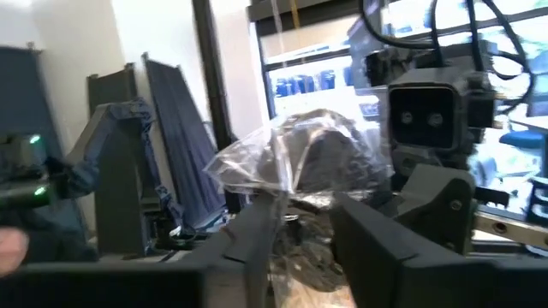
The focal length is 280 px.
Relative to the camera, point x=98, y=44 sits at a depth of 251.0 cm.
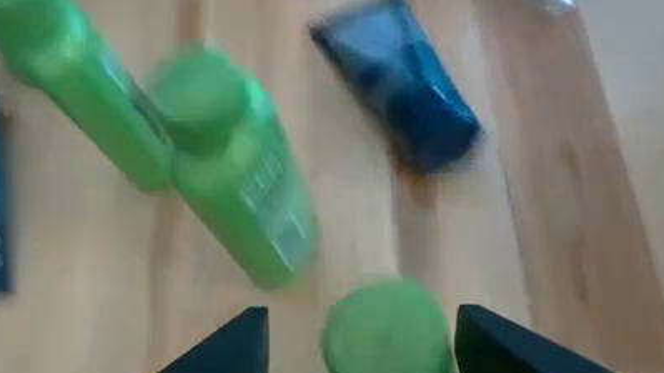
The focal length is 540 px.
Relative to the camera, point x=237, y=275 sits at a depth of 20.6 cm.
